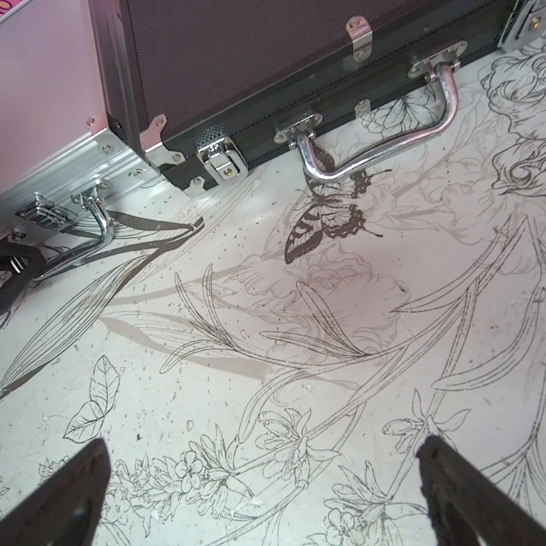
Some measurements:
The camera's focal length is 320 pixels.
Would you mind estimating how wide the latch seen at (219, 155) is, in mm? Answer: 27
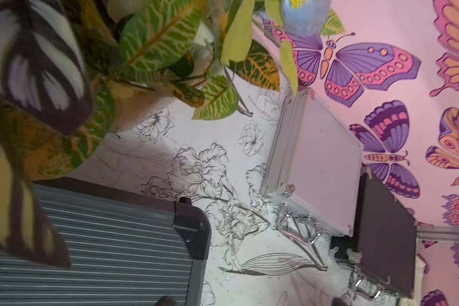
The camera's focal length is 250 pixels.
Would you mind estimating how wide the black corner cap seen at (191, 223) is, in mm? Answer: 30
